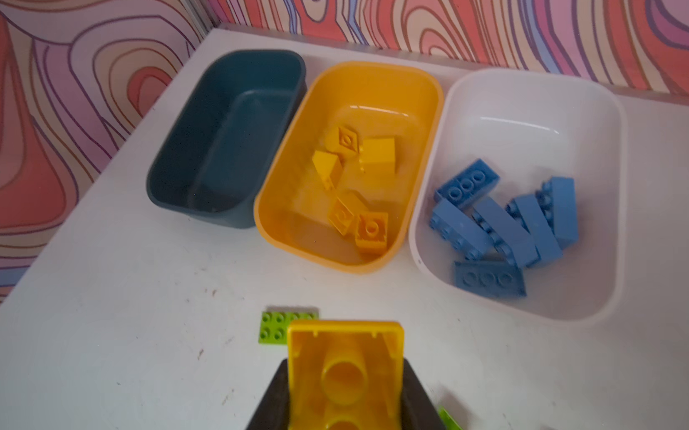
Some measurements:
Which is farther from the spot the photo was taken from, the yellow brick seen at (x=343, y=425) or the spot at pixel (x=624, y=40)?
the spot at pixel (x=624, y=40)
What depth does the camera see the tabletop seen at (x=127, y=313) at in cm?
35.0 cm
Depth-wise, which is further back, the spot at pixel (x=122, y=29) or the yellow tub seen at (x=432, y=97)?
the spot at pixel (x=122, y=29)
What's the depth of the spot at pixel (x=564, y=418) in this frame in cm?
24.4 cm
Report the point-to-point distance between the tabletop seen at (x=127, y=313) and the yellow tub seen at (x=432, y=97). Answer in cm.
45.5 cm
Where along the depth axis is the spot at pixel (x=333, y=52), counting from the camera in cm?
47.6 cm
